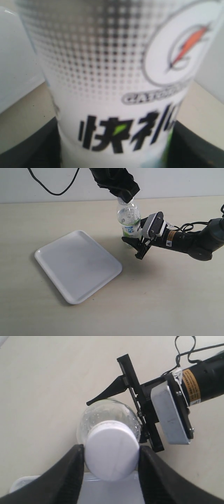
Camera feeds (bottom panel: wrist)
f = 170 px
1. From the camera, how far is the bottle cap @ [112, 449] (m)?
Approx. 0.109 m
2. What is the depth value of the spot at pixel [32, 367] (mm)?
Approx. 358 mm
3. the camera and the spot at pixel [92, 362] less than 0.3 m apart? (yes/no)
No
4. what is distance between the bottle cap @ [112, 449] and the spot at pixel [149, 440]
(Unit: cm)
Approx. 18.6 cm
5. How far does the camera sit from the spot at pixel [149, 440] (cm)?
Approx. 28.2 cm
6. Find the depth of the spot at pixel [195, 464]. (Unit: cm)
Approx. 31.5 cm
